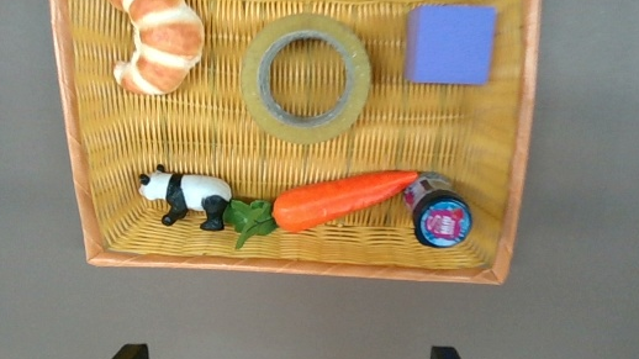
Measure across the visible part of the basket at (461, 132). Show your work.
True size ~ 39.8 cm
Edges: (62, 98), (530, 116)
Size in the image = sqrt((530 - 62)**2 + (116 - 98)**2) = 468 px
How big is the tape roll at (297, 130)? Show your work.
True size ~ 10.8 cm
Edges: (289, 141), (320, 17)
Size in the image = sqrt((320 - 289)**2 + (141 - 17)**2) = 128 px
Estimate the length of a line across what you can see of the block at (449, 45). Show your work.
True size ~ 6.1 cm
Edges: (448, 83), (451, 6)
Size in the image = sqrt((451 - 448)**2 + (83 - 6)**2) = 77 px
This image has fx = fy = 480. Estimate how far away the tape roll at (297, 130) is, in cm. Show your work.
Depth = focal length * true size / size in the image = 480 * 10.8 / 128 = 40.5 cm
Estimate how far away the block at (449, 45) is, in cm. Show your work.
Depth = focal length * true size / size in the image = 480 * 6.1 / 77 = 38.0 cm
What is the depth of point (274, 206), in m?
0.460
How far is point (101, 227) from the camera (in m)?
0.449
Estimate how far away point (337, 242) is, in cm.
47.3
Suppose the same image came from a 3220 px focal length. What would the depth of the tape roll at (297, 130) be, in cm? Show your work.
Depth = focal length * true size / size in the image = 3220 * 10.8 / 128 = 271.7 cm
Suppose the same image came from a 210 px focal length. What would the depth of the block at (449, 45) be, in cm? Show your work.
Depth = focal length * true size / size in the image = 210 * 6.1 / 77 = 16.6 cm
